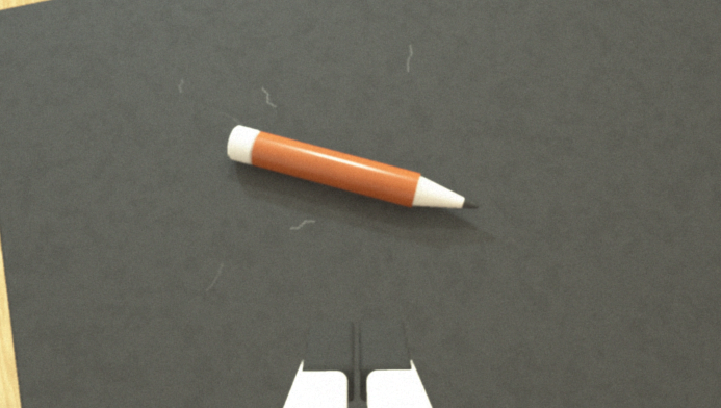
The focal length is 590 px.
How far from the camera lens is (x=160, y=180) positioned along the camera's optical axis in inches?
11.11

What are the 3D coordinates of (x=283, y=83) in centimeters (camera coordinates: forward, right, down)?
(31.4, -4.0, -6.3)

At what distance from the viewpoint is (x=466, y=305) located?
25.8cm

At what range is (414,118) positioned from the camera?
0.307 metres

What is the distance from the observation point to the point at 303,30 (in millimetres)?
334

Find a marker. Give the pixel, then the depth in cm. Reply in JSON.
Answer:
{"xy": [339, 170], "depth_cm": 27.2}

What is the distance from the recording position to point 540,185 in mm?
291

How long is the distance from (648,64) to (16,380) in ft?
3.205

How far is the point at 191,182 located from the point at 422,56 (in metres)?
0.142

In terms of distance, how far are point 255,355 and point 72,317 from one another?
79mm

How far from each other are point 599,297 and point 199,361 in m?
0.176

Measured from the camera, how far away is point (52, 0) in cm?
33.6

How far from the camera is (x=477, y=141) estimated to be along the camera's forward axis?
0.302 meters

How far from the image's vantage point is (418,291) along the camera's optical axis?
0.261m

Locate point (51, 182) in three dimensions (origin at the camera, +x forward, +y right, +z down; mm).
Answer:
(279, -144, -10)
